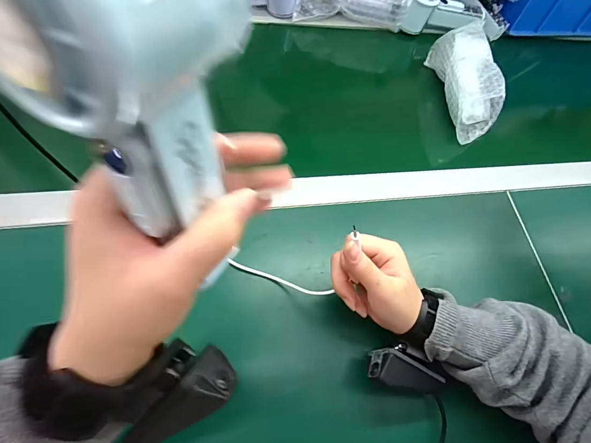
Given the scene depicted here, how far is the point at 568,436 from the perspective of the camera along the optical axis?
0.258 m

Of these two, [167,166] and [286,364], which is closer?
[167,166]

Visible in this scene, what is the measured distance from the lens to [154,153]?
11.5 cm

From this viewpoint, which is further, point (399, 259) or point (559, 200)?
point (559, 200)

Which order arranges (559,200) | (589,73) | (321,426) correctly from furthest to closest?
(589,73)
(559,200)
(321,426)

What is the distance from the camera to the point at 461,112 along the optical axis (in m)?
0.441

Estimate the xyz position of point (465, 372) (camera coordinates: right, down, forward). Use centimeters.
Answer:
(15.4, 13.7, 28.7)

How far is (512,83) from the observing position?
2.532 ft

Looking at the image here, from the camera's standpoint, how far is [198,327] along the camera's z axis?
33.3cm

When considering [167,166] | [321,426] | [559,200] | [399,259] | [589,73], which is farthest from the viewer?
[589,73]

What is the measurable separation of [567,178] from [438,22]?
1.173 ft

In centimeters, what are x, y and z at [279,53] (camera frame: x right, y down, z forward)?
(-3.7, -43.0, 87.6)

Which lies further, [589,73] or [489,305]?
[589,73]

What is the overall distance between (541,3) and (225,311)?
736 mm

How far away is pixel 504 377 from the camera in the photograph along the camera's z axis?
0.874 ft

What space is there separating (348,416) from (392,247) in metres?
0.167

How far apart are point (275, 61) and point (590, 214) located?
0.762 meters

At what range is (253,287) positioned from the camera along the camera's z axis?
35.4 centimetres

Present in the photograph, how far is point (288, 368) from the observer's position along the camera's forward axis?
334 mm

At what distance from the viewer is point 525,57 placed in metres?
0.742

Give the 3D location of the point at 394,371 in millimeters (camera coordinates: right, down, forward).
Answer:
(86, 129, 278)

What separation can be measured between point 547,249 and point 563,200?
81 mm

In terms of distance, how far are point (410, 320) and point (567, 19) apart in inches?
27.95
